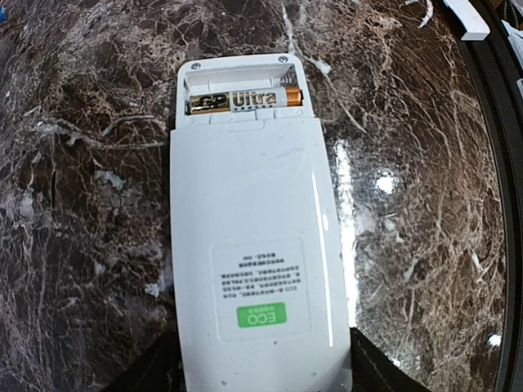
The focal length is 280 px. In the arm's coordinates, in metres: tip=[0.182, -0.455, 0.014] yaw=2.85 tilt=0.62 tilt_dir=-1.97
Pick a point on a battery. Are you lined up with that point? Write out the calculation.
Battery: at (280, 97)
Where the gripper would land if it went straight down: (261, 345)
Offset right in the image ~ 0.008 m
Offset up in the image ~ 0.091 m
Image right, in the arm's axes = (cos(yaw), sin(yaw)) = (cos(2.85), sin(2.85)) = (-0.958, 0.287)
Image up, in the arm's axes = (-sin(yaw), cos(yaw)) = (-0.287, -0.958)
Move = offset right * image right + offset up * image up = 0.008 * (-0.958, 0.287) + 0.091 * (-0.287, -0.958) = (-0.034, -0.085) m
Goal = tip + move = (0.182, -0.455) + (-0.034, -0.085) = (0.148, -0.540) m
Distance to move = sqrt((-0.034)**2 + (-0.085)**2) = 0.092 m
Lined up (within 0.02 m)? 0.092 >= 0.02, so no
